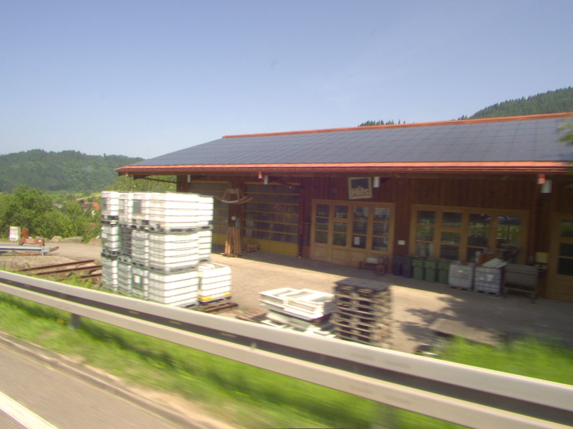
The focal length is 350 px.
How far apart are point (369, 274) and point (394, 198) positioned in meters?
4.07

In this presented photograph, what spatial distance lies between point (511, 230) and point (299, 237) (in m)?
11.4

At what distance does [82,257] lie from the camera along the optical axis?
67.0ft

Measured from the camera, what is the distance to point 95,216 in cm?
4827

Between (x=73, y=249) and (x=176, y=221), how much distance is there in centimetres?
1686

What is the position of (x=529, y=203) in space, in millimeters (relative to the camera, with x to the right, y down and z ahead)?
(10602, -459, 14820)

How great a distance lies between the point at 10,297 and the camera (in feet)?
19.9

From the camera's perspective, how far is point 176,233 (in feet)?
35.0

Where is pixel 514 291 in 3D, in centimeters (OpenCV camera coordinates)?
(1016, 332, 1509)

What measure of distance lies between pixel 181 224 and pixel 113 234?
11.1ft

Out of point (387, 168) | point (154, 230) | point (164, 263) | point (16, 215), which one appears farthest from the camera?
point (16, 215)

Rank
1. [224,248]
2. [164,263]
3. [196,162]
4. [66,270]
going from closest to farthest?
[164,263]
[66,270]
[196,162]
[224,248]

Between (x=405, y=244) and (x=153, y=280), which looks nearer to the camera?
(x=153, y=280)

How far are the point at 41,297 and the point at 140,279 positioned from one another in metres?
6.76

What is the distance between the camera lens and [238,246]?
21525 millimetres

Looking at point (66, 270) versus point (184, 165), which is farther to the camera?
point (184, 165)

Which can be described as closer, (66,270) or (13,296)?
(13,296)

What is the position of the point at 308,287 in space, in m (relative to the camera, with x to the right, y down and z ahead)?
(0.96, 3.07, 15.15)

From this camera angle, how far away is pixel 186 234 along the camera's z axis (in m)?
11.5

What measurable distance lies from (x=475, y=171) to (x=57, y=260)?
21112 mm

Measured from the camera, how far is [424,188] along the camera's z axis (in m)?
17.4

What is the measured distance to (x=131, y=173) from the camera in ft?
82.8

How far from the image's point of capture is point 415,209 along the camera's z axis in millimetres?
17683
